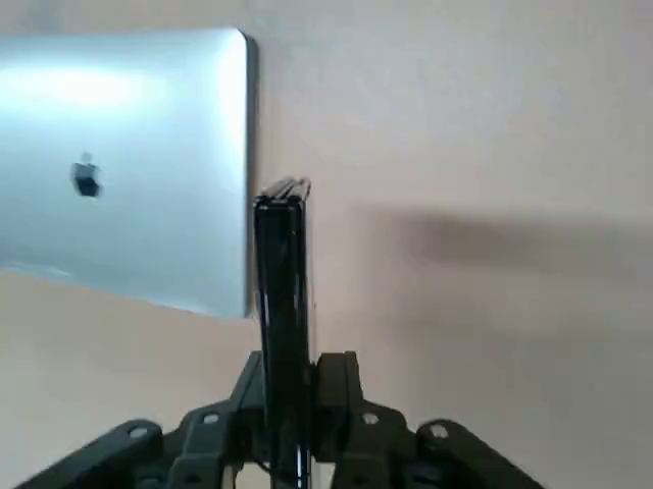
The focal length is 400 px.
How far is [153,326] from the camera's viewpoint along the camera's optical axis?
35.1 cm

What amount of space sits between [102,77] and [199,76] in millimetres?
88

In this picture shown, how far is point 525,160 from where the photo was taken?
9.02 inches

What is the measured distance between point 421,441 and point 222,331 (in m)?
0.257

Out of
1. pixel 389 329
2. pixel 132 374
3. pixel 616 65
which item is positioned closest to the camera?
pixel 616 65

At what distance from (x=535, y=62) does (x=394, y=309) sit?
171mm

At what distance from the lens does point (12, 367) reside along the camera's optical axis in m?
0.432

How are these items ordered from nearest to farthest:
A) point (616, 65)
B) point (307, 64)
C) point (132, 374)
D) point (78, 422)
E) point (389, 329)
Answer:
point (616, 65) → point (307, 64) → point (389, 329) → point (132, 374) → point (78, 422)

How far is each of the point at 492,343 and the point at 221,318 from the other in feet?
0.669

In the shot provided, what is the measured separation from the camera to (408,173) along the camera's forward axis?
0.826 feet

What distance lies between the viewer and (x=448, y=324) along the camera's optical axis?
0.265 metres

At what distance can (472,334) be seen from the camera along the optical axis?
261 mm

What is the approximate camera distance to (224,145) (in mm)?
278

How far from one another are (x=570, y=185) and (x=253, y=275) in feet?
0.719

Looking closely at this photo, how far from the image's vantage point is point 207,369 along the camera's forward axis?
341 millimetres

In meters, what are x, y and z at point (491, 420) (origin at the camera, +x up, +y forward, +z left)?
(-0.119, 0.270, -0.111)

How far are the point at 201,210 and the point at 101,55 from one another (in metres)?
0.140

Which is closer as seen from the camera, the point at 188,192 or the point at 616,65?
the point at 616,65

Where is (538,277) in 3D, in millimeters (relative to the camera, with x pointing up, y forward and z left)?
(-18, 241, -128)

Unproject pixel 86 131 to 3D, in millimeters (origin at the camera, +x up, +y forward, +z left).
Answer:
(94, 315, 196)

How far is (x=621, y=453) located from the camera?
9.76 inches

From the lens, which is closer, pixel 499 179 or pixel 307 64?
pixel 499 179

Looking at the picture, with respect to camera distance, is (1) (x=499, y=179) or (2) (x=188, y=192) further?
(2) (x=188, y=192)
